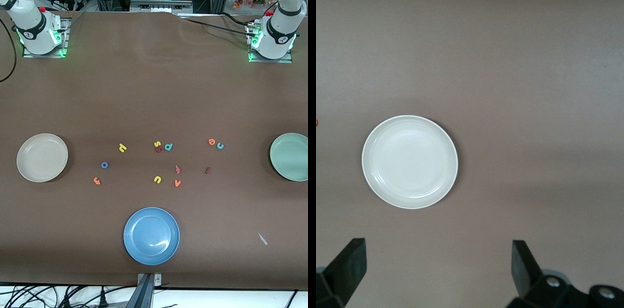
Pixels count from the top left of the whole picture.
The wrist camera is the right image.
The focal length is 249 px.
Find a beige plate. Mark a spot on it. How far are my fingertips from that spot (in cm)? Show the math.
Where the fingertips would meet: pixel (441, 245), depth ~ 16.4 cm
Beige plate: pixel (410, 161), depth ~ 53.1 cm
Ahead = object depth - fingertip depth = 53.1 - 16.4 = 36.7 cm
Right of the fingertips ~ -9.0 cm
Down from the fingertips ~ -4.6 cm
Total distance = sqrt(ahead**2 + right**2 + down**2) = sqrt(36.7**2 + (-9.0)**2 + (-4.6)**2) = 38.1 cm
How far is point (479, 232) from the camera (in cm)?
56.4
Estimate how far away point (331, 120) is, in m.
0.52
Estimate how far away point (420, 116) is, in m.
0.52
